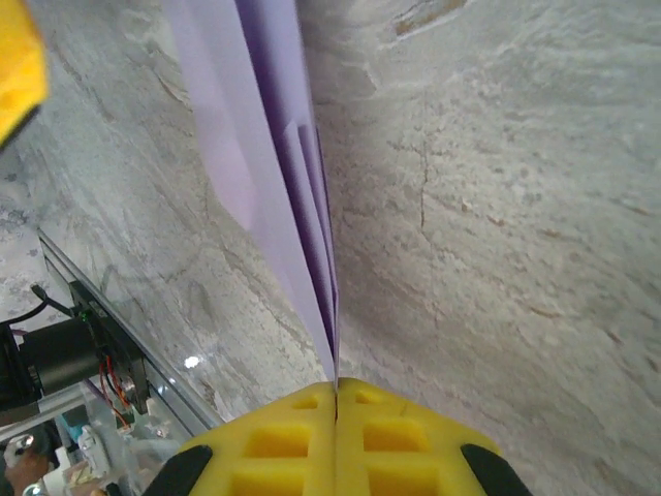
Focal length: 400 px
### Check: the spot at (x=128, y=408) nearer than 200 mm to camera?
No

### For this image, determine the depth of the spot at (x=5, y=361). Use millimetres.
Approx. 338 mm

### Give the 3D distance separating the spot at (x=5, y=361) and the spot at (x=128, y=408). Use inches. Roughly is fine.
Approx. 4 in

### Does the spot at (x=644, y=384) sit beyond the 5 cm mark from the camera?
Yes

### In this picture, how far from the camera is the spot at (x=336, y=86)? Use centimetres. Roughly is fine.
Approx. 11 cm

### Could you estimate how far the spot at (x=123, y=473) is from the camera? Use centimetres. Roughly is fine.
Approx. 61 cm

